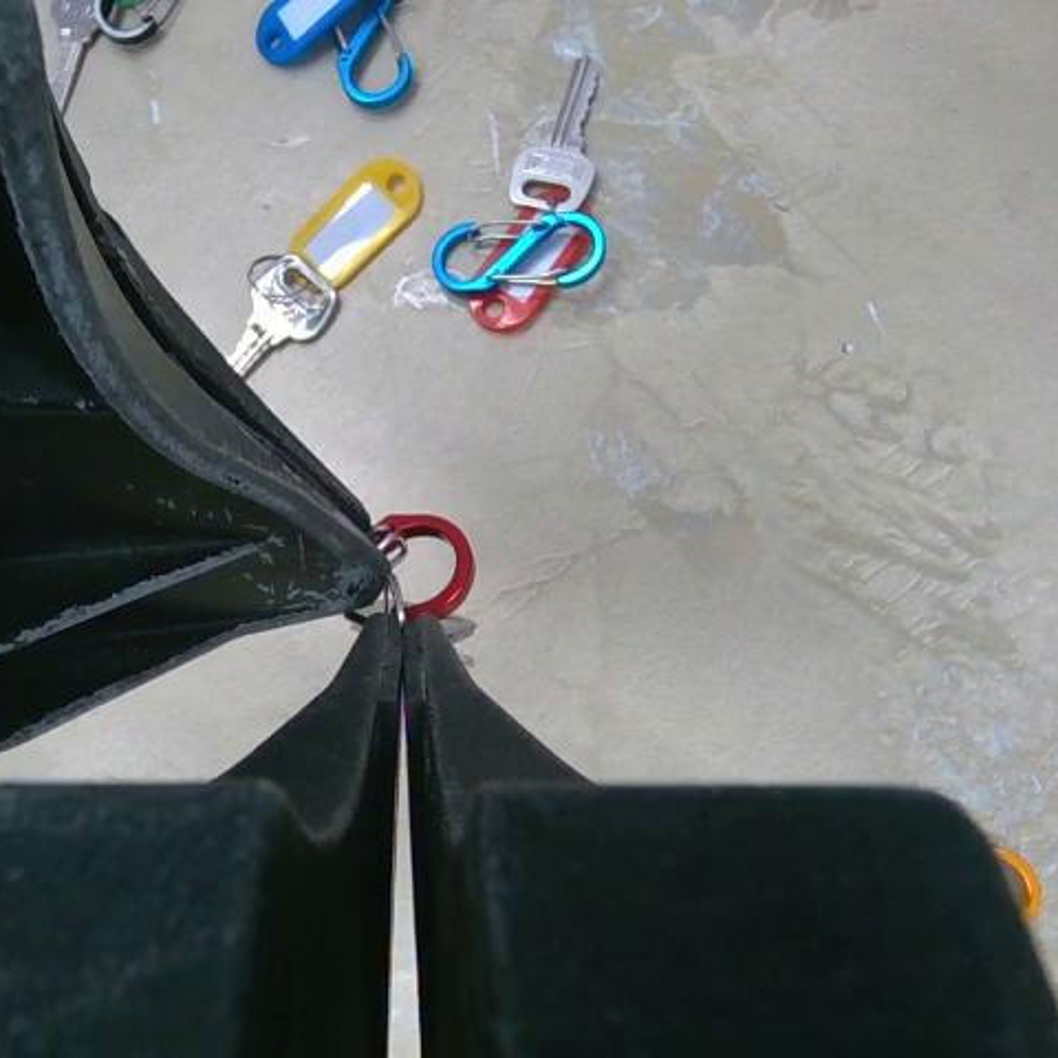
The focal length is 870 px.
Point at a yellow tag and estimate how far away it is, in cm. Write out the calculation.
Location: (378, 203)
Opposite edges: (314, 265), (411, 169)
Apparent span = √((411 - 314)² + (265 - 169)²) = 136 px
Physical span ≈ 4.3 cm
Depth = focal length · physical span / apparent span = 870 · 4.3 / 136 = 27.5 cm
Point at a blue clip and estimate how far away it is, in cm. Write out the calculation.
Location: (353, 56)
Opposite edges: (338, 64), (403, 49)
Apparent span = √((403 - 338)² + (64 - 49)²) = 67 px
Physical span ≈ 2.2 cm
Depth = focal length · physical span / apparent span = 870 · 2.2 / 67 = 28.6 cm
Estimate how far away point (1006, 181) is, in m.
0.245
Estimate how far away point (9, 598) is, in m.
0.109
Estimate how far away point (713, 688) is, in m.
0.240
